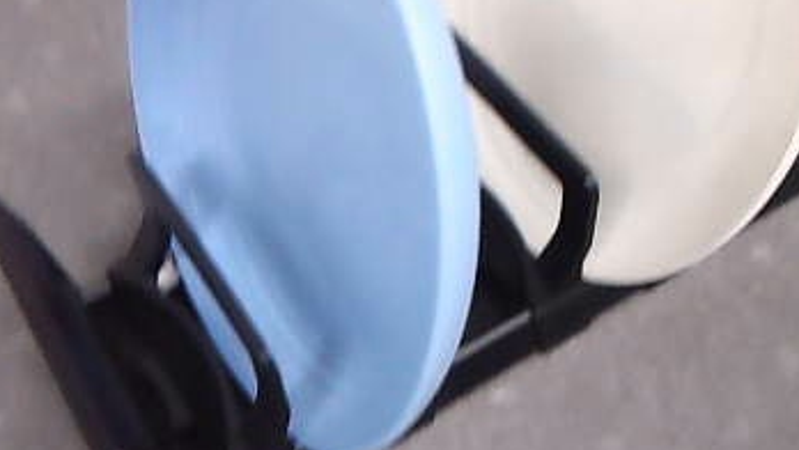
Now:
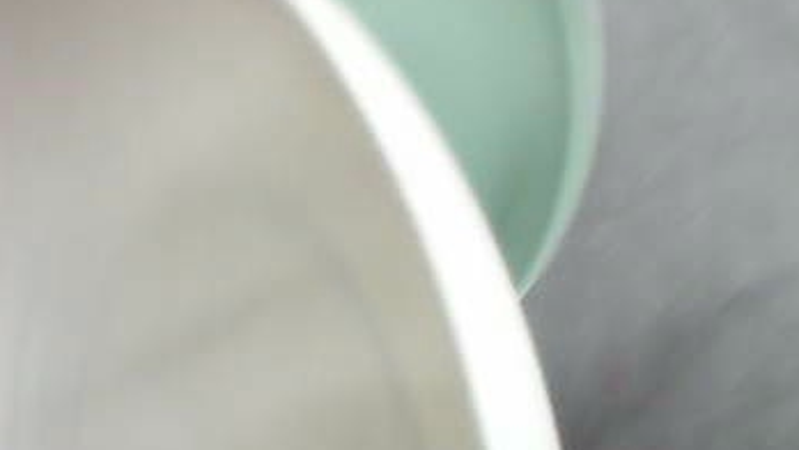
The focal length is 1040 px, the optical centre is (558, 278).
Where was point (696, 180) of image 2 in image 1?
out of view
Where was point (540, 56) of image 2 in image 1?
out of view
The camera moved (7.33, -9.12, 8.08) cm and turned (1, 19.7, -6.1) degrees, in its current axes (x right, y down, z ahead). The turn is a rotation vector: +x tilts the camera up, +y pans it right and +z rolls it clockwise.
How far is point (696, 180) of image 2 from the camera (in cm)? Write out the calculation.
Match in image 1: out of view, so can't triangulate
Estimated depth ~ 58.3 cm
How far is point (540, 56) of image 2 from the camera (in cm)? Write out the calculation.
Match in image 1: out of view, so can't triangulate
Estimated depth ~ 35.4 cm
